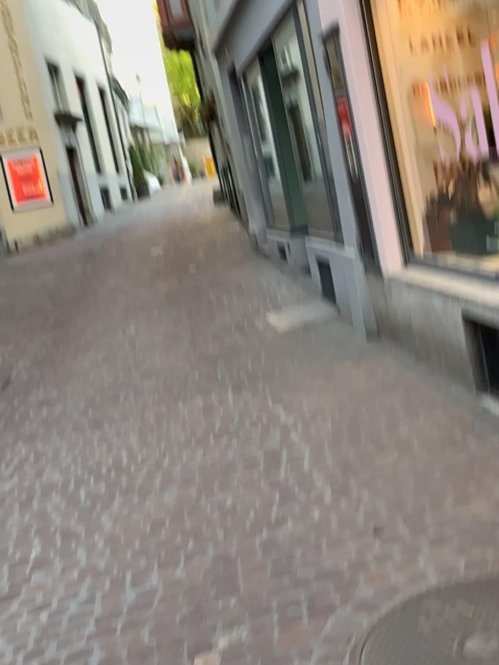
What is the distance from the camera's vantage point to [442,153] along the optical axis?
14.7ft

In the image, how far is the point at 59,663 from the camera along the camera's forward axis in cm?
295

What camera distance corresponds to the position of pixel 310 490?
377cm

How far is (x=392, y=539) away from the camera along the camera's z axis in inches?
124

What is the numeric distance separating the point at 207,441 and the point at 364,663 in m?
2.37

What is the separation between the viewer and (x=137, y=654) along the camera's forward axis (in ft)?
9.35

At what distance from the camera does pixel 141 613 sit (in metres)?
3.12

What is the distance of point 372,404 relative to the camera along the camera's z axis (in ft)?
15.3

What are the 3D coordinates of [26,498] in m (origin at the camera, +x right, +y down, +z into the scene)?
(-1.18, 0.88, 4.74)

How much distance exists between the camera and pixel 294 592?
2977 mm

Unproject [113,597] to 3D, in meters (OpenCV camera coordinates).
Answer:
(-0.50, 0.96, 3.31)

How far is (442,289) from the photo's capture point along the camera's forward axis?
447 centimetres

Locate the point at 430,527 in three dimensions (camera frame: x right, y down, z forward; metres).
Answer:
(0.63, 0.68, 3.16)
